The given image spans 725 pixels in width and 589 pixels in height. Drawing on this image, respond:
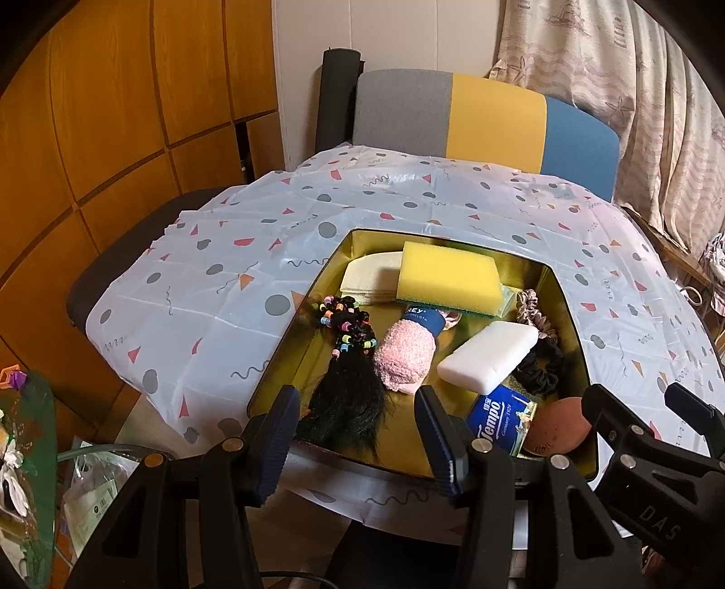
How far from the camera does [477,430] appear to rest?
18.5 cm

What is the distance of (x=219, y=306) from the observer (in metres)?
0.331

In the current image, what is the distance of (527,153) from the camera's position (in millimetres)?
767

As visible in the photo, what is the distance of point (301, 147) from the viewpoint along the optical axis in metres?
1.320

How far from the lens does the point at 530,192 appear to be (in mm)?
682

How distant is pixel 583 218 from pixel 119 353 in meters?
1.032

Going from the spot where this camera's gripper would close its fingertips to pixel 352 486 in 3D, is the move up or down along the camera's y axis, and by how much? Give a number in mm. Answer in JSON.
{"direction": "down", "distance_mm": 103}

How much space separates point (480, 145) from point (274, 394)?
3.517 feet

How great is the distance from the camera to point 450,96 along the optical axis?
75.3cm

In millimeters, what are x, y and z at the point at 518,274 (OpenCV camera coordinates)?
(219, -56, 327)

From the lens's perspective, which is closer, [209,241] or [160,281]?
[160,281]

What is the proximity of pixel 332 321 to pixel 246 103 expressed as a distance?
1260 millimetres

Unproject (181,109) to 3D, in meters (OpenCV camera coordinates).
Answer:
(-0.608, -0.718, 0.621)

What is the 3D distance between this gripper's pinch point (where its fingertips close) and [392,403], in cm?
12.0

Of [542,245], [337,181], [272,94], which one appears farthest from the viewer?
[272,94]

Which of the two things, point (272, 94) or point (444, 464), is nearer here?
point (444, 464)

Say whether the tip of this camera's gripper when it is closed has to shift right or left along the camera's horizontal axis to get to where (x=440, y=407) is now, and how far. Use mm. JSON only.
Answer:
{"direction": "right", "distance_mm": 31}

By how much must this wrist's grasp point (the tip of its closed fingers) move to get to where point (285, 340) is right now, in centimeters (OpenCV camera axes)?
(-5.9, -1.4, 9.9)

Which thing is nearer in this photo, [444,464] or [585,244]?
[444,464]

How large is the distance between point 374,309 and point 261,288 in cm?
15.1

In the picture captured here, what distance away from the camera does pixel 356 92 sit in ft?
2.818

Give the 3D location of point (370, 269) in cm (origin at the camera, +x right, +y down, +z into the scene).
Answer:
(1.8, -5.8, 34.0)

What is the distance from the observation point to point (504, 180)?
74.8 cm

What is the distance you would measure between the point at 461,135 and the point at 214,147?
0.962 m

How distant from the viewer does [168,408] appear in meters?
0.245

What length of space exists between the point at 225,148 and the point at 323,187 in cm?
71.7

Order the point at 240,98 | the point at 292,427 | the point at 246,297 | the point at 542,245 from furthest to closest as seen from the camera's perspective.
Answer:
the point at 240,98, the point at 542,245, the point at 246,297, the point at 292,427
